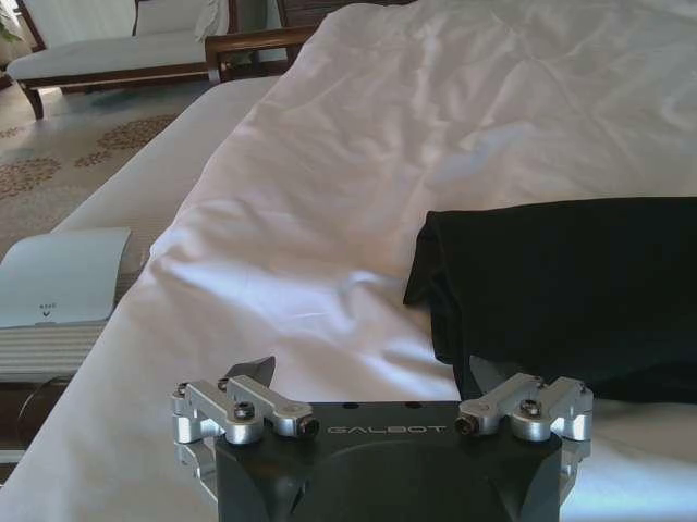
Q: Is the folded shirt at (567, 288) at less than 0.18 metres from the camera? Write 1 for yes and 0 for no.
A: 0
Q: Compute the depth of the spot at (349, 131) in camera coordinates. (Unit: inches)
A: 22.3 inches.
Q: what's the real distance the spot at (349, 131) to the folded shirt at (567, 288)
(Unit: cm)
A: 37.6 centimetres.
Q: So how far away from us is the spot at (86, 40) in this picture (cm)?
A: 323.8 centimetres.
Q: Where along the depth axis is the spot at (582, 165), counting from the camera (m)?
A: 0.431 metres.
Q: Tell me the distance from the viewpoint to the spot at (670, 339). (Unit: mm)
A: 244 millimetres.
